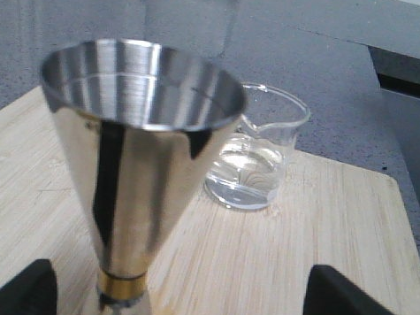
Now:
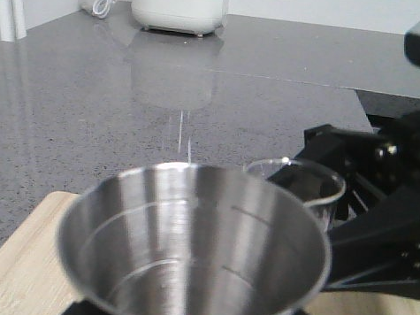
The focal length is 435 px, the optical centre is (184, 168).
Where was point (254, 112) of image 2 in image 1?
[262, 51]
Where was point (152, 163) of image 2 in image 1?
hidden
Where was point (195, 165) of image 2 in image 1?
moved
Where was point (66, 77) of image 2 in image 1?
out of view
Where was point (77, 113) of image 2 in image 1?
[84, 27]
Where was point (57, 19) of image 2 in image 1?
out of view
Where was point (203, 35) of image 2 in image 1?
out of view
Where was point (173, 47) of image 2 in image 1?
out of view
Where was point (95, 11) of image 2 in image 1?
out of view
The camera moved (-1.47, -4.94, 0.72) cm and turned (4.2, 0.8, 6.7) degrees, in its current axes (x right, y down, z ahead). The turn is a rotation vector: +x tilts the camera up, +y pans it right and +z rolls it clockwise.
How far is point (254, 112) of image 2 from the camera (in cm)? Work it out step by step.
In image 1: (262, 51)
Lens distortion: small
With the camera's turn undone = (262, 51) rotated by (-4.2, -0.8, -6.7) degrees = (242, 77)
Shift in y = 77 − 112 = -35 px
Pixels from centre = 77 − 168 = -91 px
Depth = (focal length × move down − pixels from centre × move ahead) / shift = (435 × (-4.94) − (-91) × 0.72) / (-35) = (-2148.9 − (-65.52)) / (-35) = -2083.38 / (-35) = 59.5 cm
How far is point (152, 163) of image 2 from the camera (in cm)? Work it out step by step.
In image 1: hidden, so can't triangulate
Estimated depth ≈ 43.8 cm
